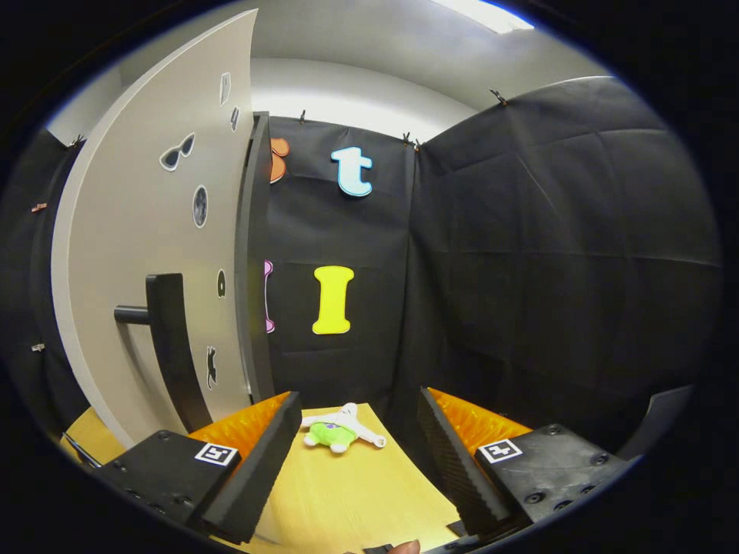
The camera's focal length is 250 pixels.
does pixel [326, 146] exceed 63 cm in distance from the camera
Yes
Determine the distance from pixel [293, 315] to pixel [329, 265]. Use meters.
Approx. 0.261 m
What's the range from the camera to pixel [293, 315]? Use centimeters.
Approx. 91.7 cm
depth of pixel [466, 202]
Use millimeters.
Approx. 816 mm
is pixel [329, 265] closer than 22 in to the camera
No
